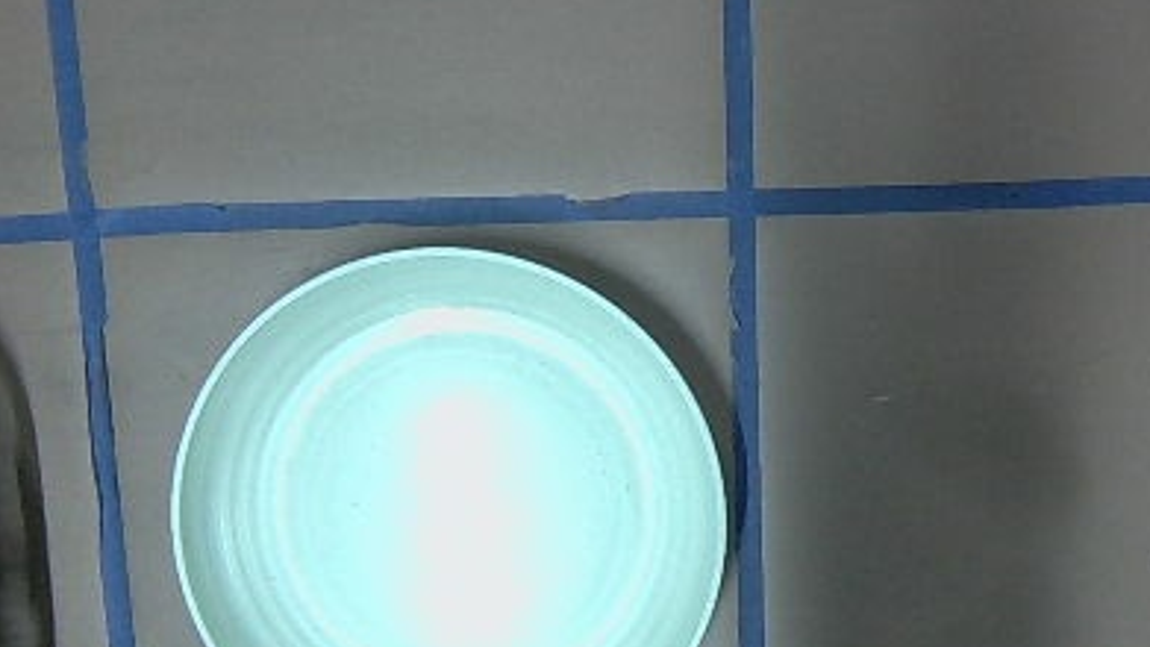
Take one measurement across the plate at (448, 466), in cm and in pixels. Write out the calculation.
Actual size ≈ 19.8 cm
Edges: (177, 456), (721, 571)
Size in the image = √((721 − 177)² + (571 − 456)²) = 556 px
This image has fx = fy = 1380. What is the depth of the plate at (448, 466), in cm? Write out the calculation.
Distance from the camera = focal length × actual size ÷ size in the image = 1380 × 19.8 ÷ 556 = 49.1 cm
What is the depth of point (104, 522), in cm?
51.0
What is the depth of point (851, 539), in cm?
51.6
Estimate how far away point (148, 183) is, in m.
0.49
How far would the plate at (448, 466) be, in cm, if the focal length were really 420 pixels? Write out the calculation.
Distance from the camera = focal length × actual size ÷ size in the image = 420 × 19.8 ÷ 556 = 15.0 cm
